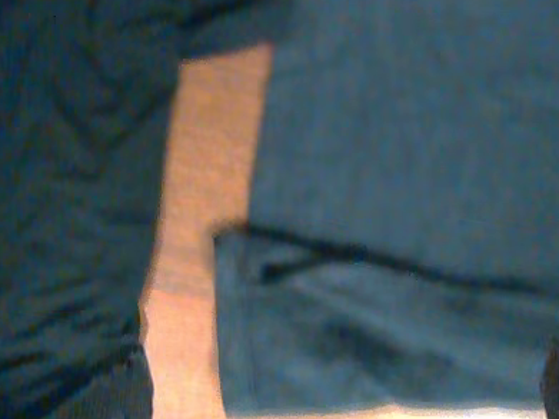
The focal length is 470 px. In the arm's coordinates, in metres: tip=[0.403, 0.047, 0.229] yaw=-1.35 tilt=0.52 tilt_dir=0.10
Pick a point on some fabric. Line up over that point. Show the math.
Fabric: pixel (528, 170)
Going straight down, the gripper lands at: (325, 270)
Error right in the picture: about 0.158 m
Error up in the picture: about 0.076 m
Picture right, in the arm's axes = (cos(yaw), sin(yaw)) = (cos(-1.35), sin(-1.35)) = (0.219, -0.976)
Picture up, in the arm's axes = (-sin(yaw), cos(yaw)) = (0.976, 0.219)
Move = error right * picture right + error up * picture up = 0.158 * (0.219, -0.976) + 0.076 * (0.976, 0.219) = (0.109, -0.138) m
Target = tip + move = (0.403, 0.047) + (0.109, -0.138) = (0.512, -0.091) m
Distance to move = sqrt(0.109^2 + (-0.138)^2) = 0.176 m
Lined up to begin with (within 0.02 m)? 0.176 >= 0.02, so no
